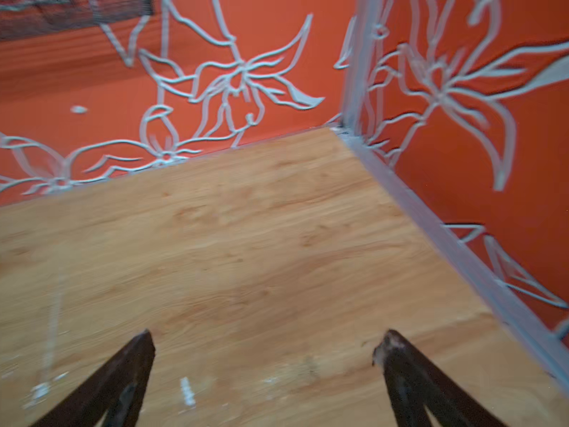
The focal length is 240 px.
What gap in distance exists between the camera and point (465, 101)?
36.5 centimetres

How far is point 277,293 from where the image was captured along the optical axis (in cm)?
33.2

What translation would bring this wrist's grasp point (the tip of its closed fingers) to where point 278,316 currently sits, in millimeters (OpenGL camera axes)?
(-1, -77, -218)

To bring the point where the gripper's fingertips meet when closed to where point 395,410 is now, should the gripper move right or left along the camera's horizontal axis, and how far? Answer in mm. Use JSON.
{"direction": "right", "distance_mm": 47}

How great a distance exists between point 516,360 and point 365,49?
21.08 inches

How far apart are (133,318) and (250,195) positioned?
0.257 meters

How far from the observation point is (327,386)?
10.54 inches

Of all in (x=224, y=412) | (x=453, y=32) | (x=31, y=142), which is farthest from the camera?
(x=31, y=142)

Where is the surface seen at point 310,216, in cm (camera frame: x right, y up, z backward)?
(4.2, -0.3, -41.7)

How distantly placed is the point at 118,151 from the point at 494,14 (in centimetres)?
65.6

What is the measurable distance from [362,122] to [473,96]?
27.0cm

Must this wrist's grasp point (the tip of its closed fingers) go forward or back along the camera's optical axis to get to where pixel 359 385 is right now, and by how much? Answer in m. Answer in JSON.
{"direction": "forward", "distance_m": 0.174}

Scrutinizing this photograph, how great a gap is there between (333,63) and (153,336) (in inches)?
23.17

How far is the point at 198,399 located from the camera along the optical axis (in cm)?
26.0

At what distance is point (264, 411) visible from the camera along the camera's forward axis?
0.832 ft

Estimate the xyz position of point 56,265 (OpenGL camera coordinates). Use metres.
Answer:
(-0.372, -0.079, -0.363)

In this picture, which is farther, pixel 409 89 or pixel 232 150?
pixel 232 150

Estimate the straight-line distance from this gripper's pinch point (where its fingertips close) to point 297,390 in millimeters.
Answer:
216

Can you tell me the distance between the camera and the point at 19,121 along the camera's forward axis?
39.9cm

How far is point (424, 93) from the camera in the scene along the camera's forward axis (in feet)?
1.387

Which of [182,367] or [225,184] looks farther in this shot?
[225,184]

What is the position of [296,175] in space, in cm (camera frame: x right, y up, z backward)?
(2.1, 7.2, -48.3)

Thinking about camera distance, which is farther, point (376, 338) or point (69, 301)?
point (69, 301)

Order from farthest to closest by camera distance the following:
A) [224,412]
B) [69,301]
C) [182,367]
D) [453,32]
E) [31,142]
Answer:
[31,142]
[453,32]
[69,301]
[182,367]
[224,412]

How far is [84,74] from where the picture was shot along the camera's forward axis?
0.391 meters

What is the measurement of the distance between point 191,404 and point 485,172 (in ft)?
1.561

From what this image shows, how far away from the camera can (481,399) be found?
0.263 m
